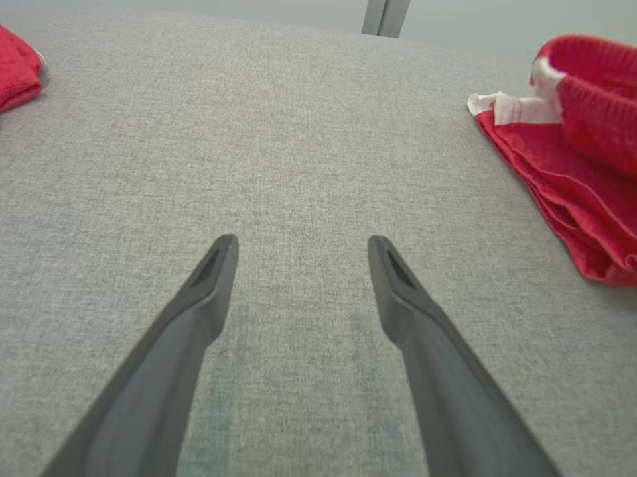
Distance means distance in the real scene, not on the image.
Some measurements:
Q: Length of the straight line joining pixel (423,301) and pixel (153,203)?
A: ~130 mm.
Q: Check whether the distance from the camera to pixel (295,191) exceeds 80 mm.
A: Yes.
Q: In terms of distance from the camera, by what margin does pixel (153,203) exceed pixel (44,302)?
A: ~33 mm.
Q: Estimate, in the real 3D scene, the distance from pixel (438,322) to pixel (295,191).
A: ~110 mm.
Q: What is the distance between the camera and pixel (423,301)?
A: ~78 mm.
Q: Let me know whether pixel (438,322) is farther from the camera than 100 mm.
A: No.
